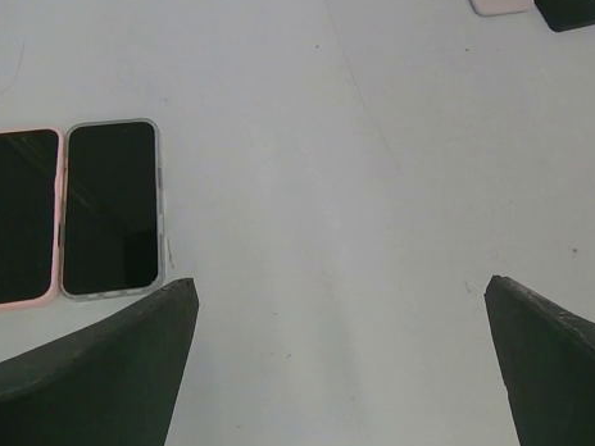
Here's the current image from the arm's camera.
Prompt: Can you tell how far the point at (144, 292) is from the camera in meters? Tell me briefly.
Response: Close to 0.389 m.

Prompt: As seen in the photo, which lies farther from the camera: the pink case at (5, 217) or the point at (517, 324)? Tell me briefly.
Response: The pink case at (5, 217) lies farther out.

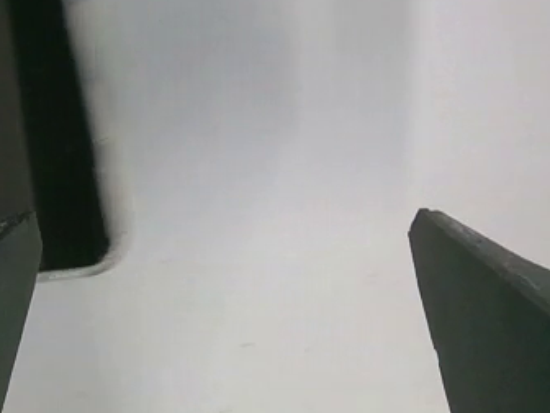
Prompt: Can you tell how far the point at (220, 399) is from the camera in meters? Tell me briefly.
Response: Close to 0.239 m.

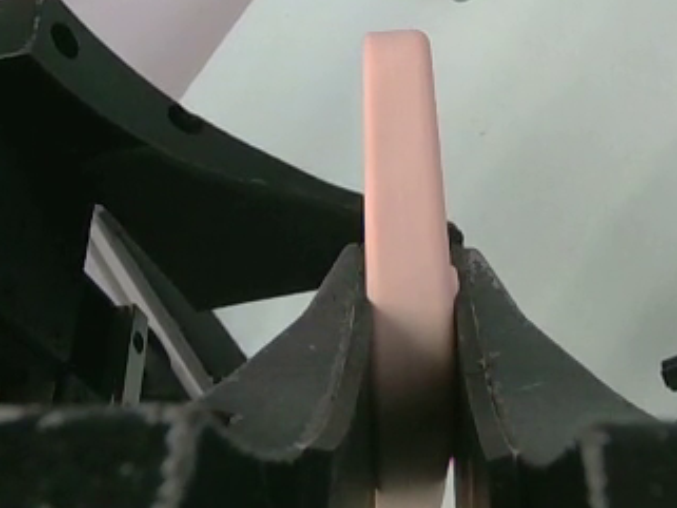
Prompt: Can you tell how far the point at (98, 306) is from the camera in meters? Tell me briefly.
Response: Close to 0.223 m.

